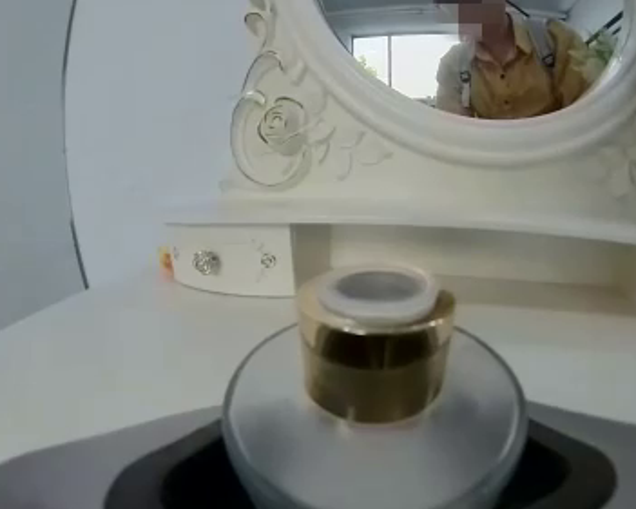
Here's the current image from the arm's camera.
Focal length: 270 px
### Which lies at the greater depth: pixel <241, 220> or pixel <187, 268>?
pixel <187, 268>

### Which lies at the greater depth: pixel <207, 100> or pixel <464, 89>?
pixel <207, 100>

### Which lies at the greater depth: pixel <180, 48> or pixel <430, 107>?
pixel <180, 48>

